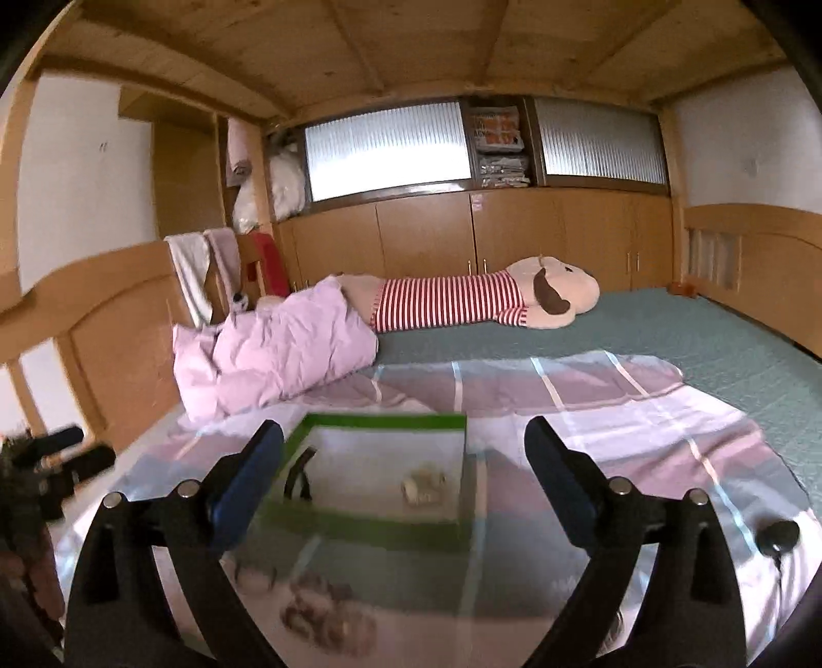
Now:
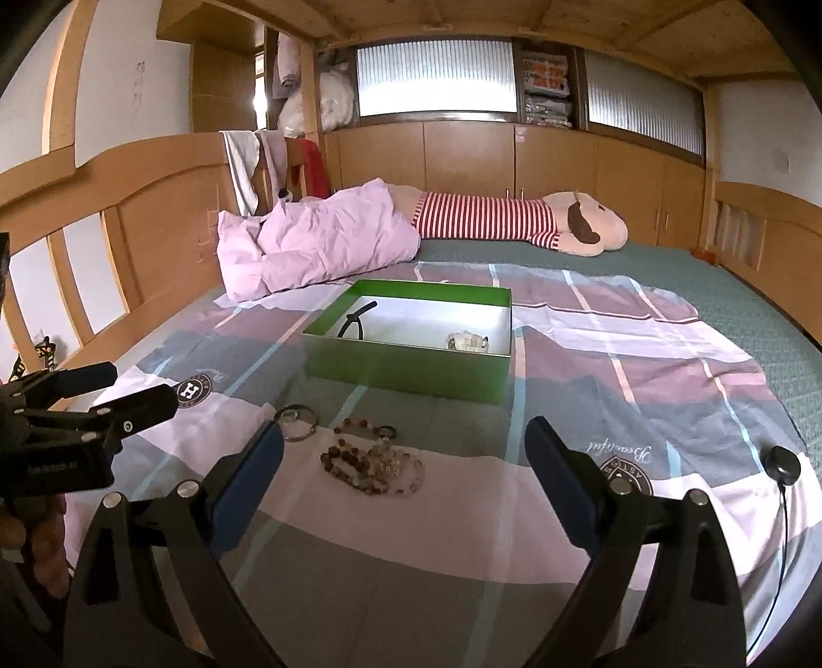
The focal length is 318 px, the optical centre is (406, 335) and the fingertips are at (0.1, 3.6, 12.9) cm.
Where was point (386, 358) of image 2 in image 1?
[334, 521]
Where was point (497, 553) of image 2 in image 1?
out of view
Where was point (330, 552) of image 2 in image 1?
out of view
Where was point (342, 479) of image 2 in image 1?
[300, 634]
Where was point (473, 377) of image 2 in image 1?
[424, 536]
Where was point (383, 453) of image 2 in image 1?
[336, 615]
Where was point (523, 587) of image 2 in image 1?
out of view
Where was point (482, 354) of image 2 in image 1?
[432, 516]
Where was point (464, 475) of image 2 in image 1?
[418, 631]
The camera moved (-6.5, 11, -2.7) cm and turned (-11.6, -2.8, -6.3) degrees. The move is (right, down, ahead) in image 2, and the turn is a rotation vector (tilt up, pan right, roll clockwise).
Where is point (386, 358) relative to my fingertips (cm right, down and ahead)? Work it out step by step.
Same point in image 1: (334, 521)
Lens distortion: too large to triangulate
Depth ~ 38.7 cm
Right of the camera = (x - centre x) * depth / focal length = (386 - 406) * 38.7 / 318 = -2.4 cm
Down from the camera = (y - centre y) * depth / focal length = (358 - 335) * 38.7 / 318 = 2.8 cm
From the fingertips = (right, down, depth) - fingertips = (-2.4, 2.8, 38.7) - (0.1, 3.6, 12.9) = (-2.5, -0.8, 25.8) cm
If I closed now, would that point be between the fingertips? no
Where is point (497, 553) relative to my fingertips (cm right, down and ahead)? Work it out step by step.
Same point in image 1: out of view, so can't triangulate
Depth ~ 21.4 cm
Right of the camera ~ 7.8 cm
Down from the camera ~ 18.6 cm
From the fingertips = (right, down, depth) - fingertips = (7.8, 18.6, 21.4) - (0.1, 3.6, 12.9) = (7.7, 15.0, 8.5) cm
If I closed now, would that point be between the fingertips? no
